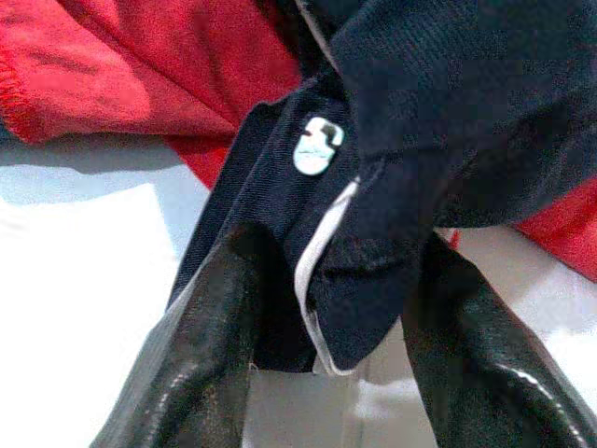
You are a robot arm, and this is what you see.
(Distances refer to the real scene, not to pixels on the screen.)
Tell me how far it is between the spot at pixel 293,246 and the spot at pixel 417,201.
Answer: About 3.3 centimetres
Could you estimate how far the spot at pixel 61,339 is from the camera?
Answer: About 10.1 centimetres
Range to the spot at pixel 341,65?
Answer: About 6.5 centimetres
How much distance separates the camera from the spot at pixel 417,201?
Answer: About 6.1 centimetres
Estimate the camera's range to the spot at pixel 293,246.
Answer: About 8.5 centimetres
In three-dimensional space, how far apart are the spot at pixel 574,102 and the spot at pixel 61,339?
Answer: About 12.8 centimetres
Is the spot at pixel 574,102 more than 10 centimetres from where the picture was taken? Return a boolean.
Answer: False
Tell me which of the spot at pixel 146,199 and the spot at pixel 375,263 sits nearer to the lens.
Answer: The spot at pixel 375,263
